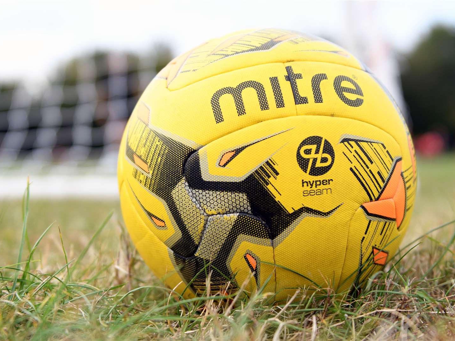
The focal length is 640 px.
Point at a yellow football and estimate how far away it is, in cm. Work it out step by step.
Position in the image: (266, 167)
Edge pixels: (118, 170), (413, 165)
Size in the image = sqrt((413 - 118)^2 + (170 - 165)^2) = 295 px
Actual size: about 21.4 cm
Depth = focal length * actual size / size in the image = 640 * 21.4 / 295 = 46.4 cm
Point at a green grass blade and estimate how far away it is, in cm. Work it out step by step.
Position in the image: (23, 231)
Edge pixels: (13, 291), (28, 178)
Size in the image = sqrt((28 - 13)^2 + (291 - 178)^2) = 114 px
Actual size: about 8.9 cm
Depth = focal length * actual size / size in the image = 640 * 8.9 / 114 = 50.0 cm
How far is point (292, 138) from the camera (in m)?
0.451
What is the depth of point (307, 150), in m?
0.451
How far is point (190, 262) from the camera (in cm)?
47.4
